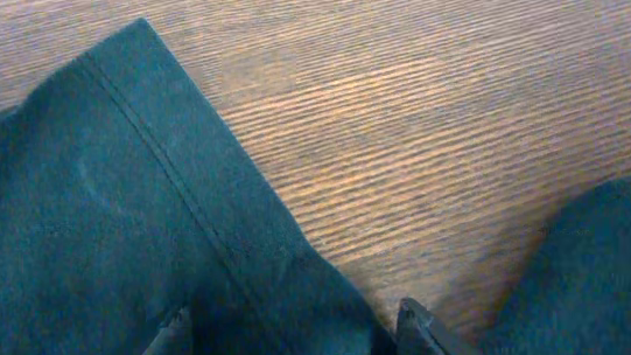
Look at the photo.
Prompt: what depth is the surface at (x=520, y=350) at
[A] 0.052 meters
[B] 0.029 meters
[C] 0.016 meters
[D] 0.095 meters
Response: D

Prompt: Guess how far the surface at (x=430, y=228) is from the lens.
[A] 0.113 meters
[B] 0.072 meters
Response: A

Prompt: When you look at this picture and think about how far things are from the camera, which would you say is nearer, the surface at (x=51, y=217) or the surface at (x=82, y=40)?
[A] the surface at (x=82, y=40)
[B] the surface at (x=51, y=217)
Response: B

